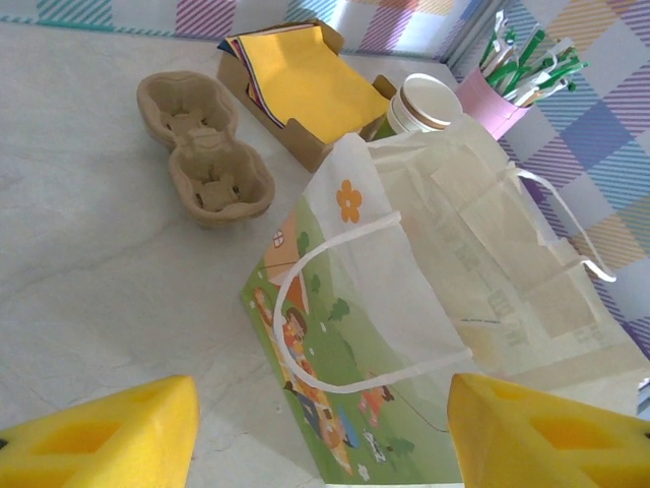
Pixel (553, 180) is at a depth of 77.3 cm.
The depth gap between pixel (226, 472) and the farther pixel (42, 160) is 7.4 cm.
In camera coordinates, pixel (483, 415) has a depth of 7.5 cm.
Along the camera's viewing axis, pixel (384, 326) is 22.9 cm out.
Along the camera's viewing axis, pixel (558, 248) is 26.8 cm out.
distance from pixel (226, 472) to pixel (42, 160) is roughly 37.4 cm
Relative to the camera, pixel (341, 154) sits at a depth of 23.6 cm.
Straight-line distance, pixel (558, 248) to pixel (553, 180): 60.0 cm.
